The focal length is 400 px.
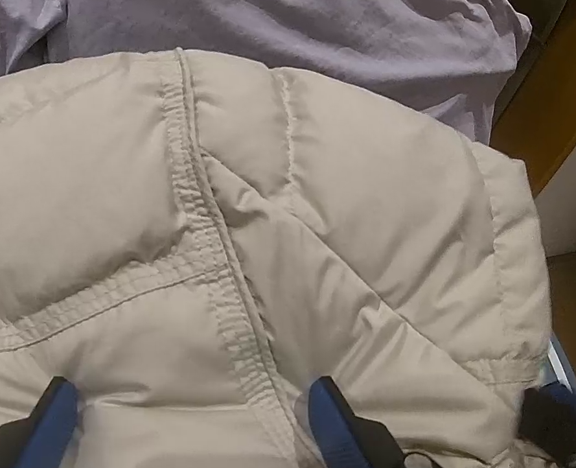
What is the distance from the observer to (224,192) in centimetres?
11.5

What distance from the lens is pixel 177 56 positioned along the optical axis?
13.0 centimetres

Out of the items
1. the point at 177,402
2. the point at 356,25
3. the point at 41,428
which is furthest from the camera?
the point at 356,25

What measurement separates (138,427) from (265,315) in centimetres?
4.9

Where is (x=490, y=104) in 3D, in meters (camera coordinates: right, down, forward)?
(0.336, -0.213, 0.561)

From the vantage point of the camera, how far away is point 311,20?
1.024ft

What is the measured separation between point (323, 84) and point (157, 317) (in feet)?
0.339

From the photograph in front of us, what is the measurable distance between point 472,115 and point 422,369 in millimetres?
520

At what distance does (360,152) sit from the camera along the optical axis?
0.132m

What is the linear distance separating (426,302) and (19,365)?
129mm

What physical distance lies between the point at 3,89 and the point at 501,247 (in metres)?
0.199

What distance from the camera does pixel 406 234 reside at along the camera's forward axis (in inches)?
5.01

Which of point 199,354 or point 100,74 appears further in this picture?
point 100,74

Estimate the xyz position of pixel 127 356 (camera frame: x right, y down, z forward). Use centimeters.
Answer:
(-4.3, 3.4, 9.9)

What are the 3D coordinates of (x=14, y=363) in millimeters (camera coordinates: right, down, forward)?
(-79, 37, 92)

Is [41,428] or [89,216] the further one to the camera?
[89,216]

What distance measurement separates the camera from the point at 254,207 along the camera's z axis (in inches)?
4.58

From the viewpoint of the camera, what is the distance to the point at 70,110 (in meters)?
0.111

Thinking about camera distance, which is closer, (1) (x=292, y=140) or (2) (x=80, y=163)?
(2) (x=80, y=163)

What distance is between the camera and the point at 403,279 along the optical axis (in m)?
0.124

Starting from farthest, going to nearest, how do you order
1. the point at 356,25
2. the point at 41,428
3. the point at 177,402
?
the point at 356,25, the point at 177,402, the point at 41,428

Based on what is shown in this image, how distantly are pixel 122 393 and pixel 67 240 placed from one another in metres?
0.047

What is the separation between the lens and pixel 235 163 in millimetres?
119
